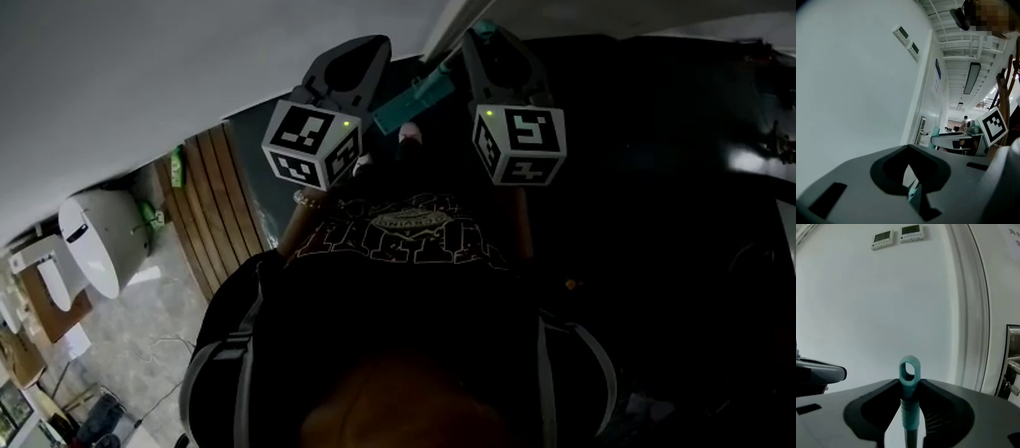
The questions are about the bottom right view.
Question: Of the spot at <958, 263> and the mop handle near <909, 414>, which lies nearer to the camera?
Answer: mop handle near <909, 414>

Question: How far from the camera would you say the spot at <944, 361> is (cm)?
Answer: 26.5

Question: I'm wondering how far the spot at <909, 332> is from the mop handle near <909, 414>. (in cm)
Answer: 20.8

